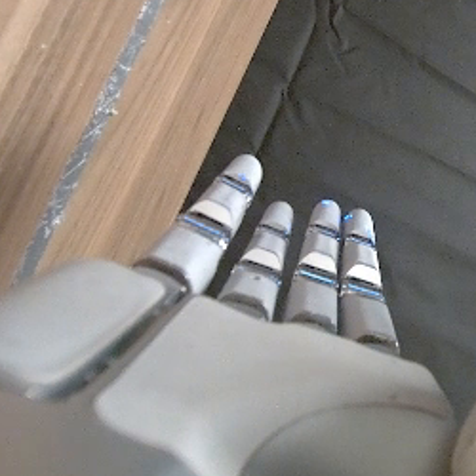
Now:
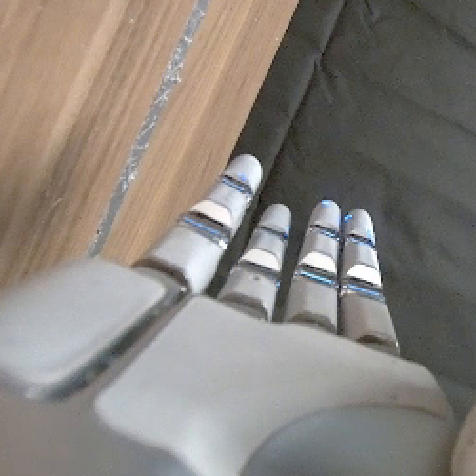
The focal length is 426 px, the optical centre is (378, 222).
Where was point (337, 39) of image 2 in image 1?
[305, 68]
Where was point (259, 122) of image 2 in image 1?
[222, 153]
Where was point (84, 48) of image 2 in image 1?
out of view
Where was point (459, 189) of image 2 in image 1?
[433, 222]
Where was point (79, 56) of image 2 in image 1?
out of view
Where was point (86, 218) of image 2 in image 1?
out of view
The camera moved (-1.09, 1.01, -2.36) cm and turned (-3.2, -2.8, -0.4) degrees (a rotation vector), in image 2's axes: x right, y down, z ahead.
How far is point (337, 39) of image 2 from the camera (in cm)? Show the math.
Same point in image 1: (305, 68)
Lens distortion: small, but non-square pixels can throw off triangulation
Estimated depth: about 51.6 cm
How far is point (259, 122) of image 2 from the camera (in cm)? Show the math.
Same point in image 1: (222, 153)
Lens distortion: small, but non-square pixels can throw off triangulation
Estimated depth: about 50.7 cm
